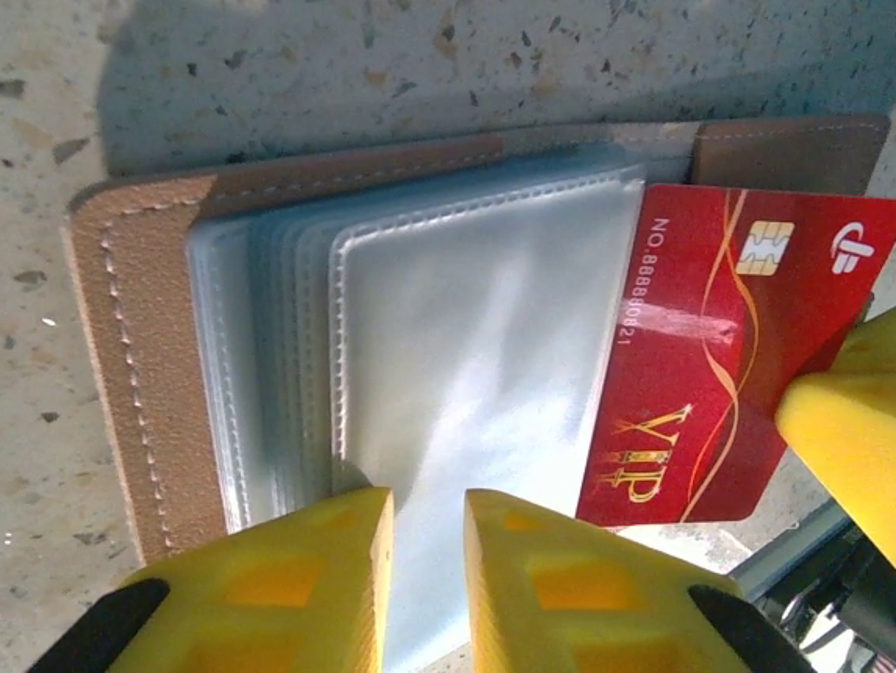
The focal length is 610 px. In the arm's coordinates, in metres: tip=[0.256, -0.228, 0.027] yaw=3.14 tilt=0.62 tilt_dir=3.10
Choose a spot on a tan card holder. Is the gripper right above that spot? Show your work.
Tan card holder: pixel (138, 329)
Where the gripper would land: (415, 509)
Offset right in the picture ≈ -0.031 m
Offset up in the picture ≈ 0.039 m
Picture right, in the arm's axes = (cos(yaw), sin(yaw)) = (cos(3.14), sin(3.14)) = (-1.000, 0.002)
Picture up, in the arm's axes = (-sin(yaw), cos(yaw)) = (-0.002, -1.000)
Move = offset right · picture right + offset up · picture up = -0.031 · (-1.000, 0.002) + 0.039 · (-0.002, -1.000) = (0.031, -0.039) m
Target = tip + move = (0.256, -0.228) + (0.031, -0.039) = (0.287, -0.267) m
Distance to move = √(0.031² + (-0.039)²) = 0.050 m
Lined up (within 0.02 m)? 0.050 ≥ 0.02, so no
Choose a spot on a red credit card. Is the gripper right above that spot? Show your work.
Red credit card: pixel (715, 346)
Where the gripper would land: (415, 509)
Offset right in the picture ≈ 0.068 m
Offset up in the picture ≈ 0.008 m
Picture right, in the arm's axes = (cos(yaw), sin(yaw)) = (cos(3.14), sin(3.14)) = (-1.000, 0.002)
Picture up, in the arm's axes = (-sin(yaw), cos(yaw)) = (-0.002, -1.000)
Move = offset right · picture right + offset up · picture up = 0.068 · (-1.000, 0.002) + 0.008 · (-0.002, -1.000) = (-0.068, -0.008) m
Target = tip + move = (0.256, -0.228) + (-0.068, -0.008) = (0.188, -0.236) m
Distance to move = √((-0.068)² + (-0.008)²) = 0.068 m
Lined up (within 0.02 m)? 0.068 ≥ 0.02, so no
